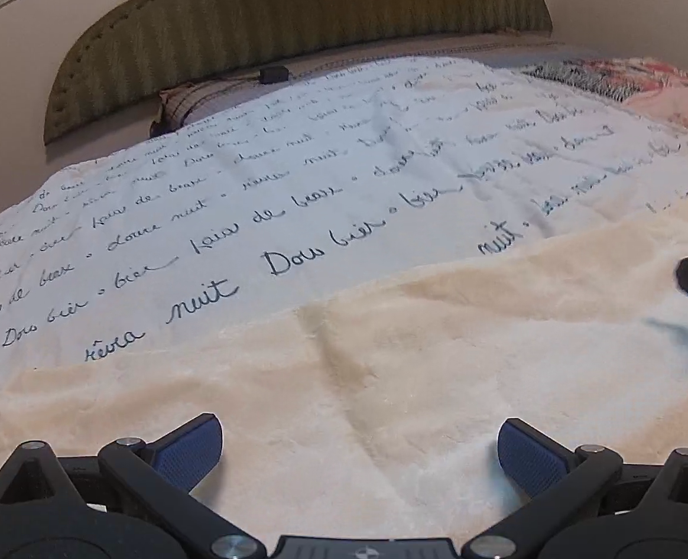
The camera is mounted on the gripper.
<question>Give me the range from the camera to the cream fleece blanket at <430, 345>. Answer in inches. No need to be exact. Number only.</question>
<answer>8</answer>
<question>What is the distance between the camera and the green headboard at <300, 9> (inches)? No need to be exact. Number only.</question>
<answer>48</answer>
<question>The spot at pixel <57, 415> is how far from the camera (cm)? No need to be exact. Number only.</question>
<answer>16</answer>
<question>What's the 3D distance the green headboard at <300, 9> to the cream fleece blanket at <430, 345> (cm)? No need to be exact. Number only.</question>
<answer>138</answer>
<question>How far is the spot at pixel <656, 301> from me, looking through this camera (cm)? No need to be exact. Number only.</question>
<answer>19</answer>
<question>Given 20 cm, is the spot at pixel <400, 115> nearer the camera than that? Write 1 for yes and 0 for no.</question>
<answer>0</answer>
